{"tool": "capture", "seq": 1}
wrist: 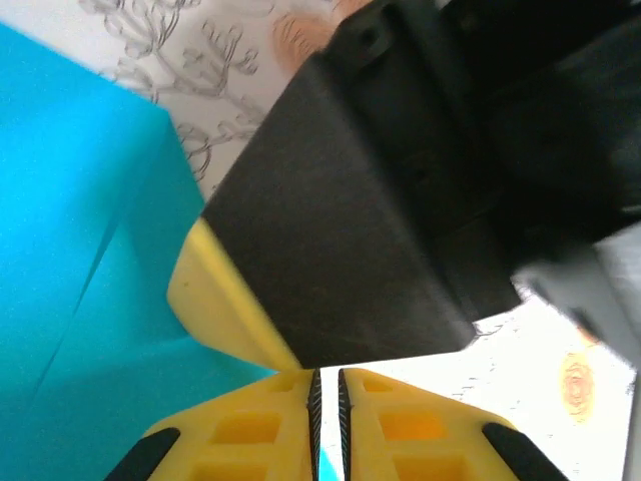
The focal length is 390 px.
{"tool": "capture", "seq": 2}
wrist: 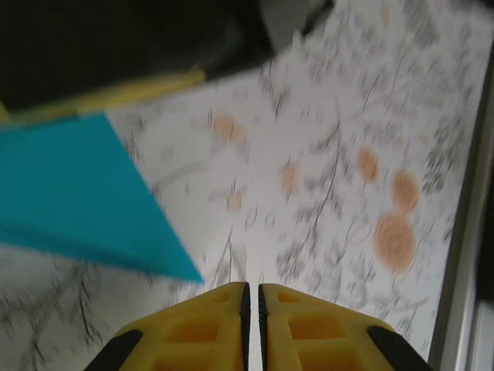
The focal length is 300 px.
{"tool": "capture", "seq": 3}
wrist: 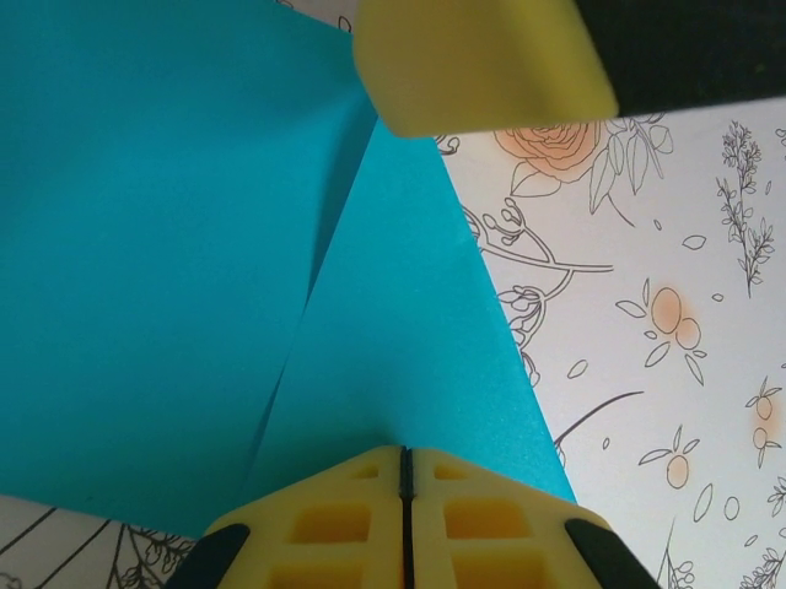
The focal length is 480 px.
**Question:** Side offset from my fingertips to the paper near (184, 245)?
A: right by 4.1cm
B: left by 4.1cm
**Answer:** B

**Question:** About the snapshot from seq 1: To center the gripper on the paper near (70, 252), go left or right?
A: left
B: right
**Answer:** A

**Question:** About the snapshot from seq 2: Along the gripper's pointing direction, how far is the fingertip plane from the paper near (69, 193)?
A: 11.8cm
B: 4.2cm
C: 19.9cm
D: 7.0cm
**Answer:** B

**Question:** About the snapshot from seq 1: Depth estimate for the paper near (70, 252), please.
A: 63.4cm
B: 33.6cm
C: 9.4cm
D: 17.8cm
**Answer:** C

